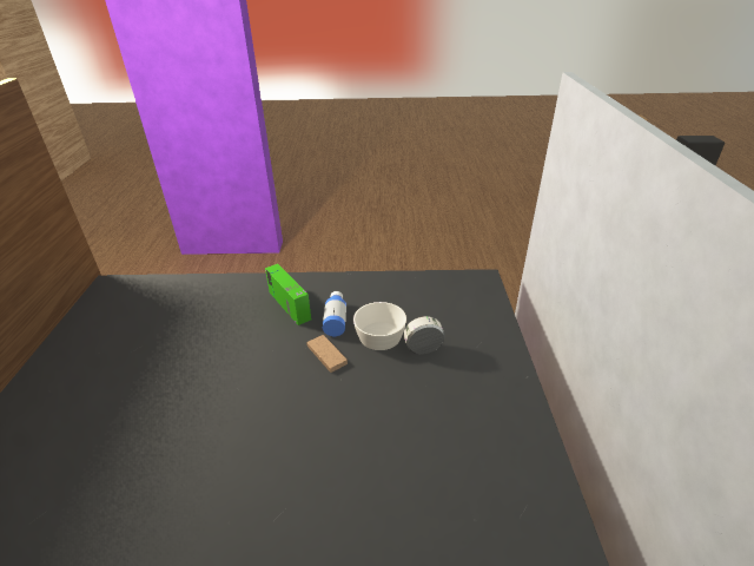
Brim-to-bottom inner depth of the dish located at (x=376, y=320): 50 millimetres
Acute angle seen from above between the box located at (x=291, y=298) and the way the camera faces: 35 deg
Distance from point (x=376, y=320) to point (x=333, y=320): 113 millimetres
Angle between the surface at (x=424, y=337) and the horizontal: 90 deg
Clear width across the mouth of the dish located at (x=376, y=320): 114 millimetres
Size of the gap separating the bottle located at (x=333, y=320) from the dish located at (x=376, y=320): 24 millimetres
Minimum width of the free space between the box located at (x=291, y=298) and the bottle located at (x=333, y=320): 34 millimetres
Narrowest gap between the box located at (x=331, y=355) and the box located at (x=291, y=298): 76 millimetres
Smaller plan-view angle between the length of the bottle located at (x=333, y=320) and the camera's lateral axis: 89 deg
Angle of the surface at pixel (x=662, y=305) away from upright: 0 deg
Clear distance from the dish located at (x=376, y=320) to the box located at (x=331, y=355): 56 millimetres
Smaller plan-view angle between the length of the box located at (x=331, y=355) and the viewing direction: 35 deg
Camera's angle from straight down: 54 deg
